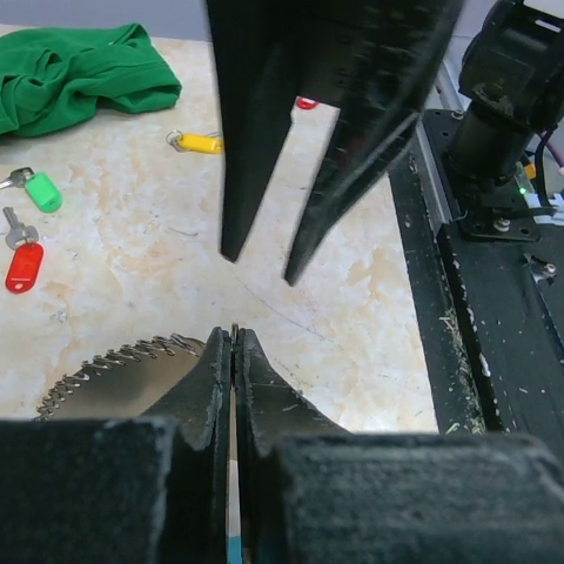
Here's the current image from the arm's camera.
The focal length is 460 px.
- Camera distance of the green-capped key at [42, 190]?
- Around 40.4 cm.
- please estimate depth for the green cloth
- Its depth is about 42.6 cm.
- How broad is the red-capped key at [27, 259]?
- That'd be about 2.4 cm.
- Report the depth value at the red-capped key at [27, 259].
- Its depth is about 36.3 cm.
